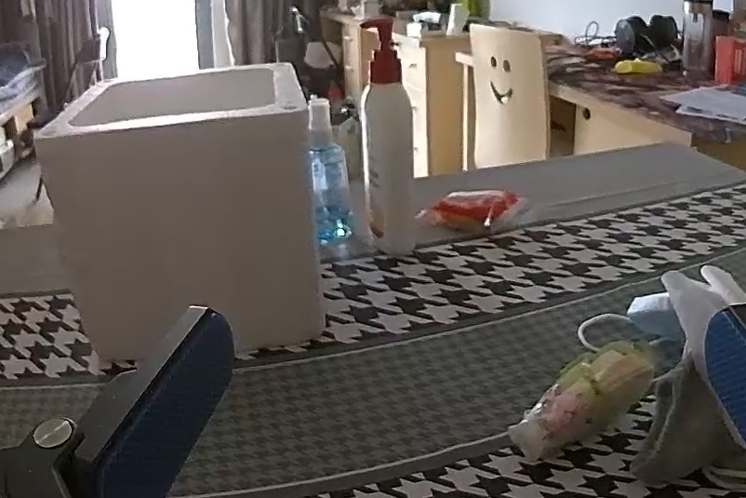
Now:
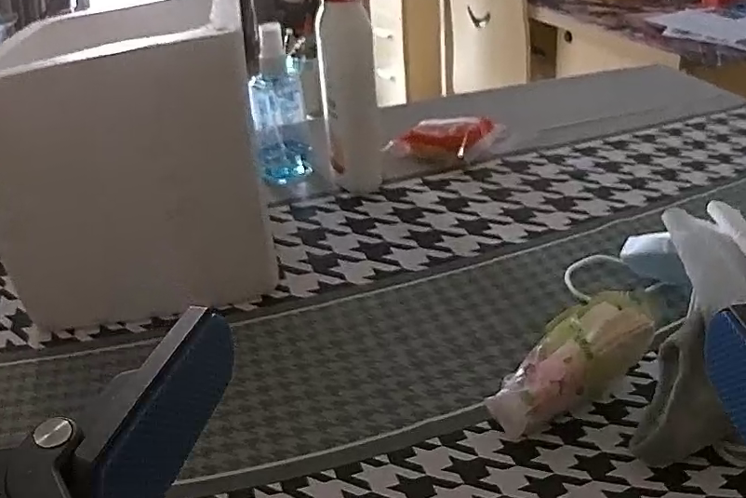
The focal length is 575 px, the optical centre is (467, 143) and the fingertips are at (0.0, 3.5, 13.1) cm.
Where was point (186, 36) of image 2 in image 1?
[257, 112]
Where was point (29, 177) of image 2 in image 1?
[101, 224]
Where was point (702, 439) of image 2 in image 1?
[694, 462]
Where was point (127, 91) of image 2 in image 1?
[196, 156]
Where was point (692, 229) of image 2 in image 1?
[687, 288]
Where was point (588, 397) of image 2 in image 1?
[596, 428]
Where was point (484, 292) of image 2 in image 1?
[508, 344]
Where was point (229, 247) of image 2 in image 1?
[282, 297]
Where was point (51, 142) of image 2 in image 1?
[128, 195]
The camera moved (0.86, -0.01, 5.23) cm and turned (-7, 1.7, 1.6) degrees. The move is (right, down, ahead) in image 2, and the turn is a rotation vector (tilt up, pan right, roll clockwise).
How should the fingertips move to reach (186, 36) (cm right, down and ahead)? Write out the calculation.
Match in image 1: (257, 112)
Lens distortion: too large to triangulate
Depth by eye ≈ 25.3 cm
Right of the camera ≈ -13.7 cm
Down from the camera ≈ -5.2 cm
From the fingertips = (right, down, depth) - fingertips = (-13.7, -5.2, 25.3) - (0.0, 3.5, 13.1) = (-13.7, -8.7, 12.2) cm
Would closing now pinch that exact spot? no
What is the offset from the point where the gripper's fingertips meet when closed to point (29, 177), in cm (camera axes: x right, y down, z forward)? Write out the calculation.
Match in image 1: (101, 224)
Lens distortion: too large to triangulate
Depth by eye ≈ 23.5 cm
Right of the camera ≈ -22.9 cm
Down from the camera ≈ 1.8 cm
From the fingertips = (right, down, depth) - fingertips = (-22.9, 1.8, 23.5) - (0.0, 3.5, 13.1) = (-22.9, -1.7, 10.4) cm
Would closing now pinch that exact spot? no
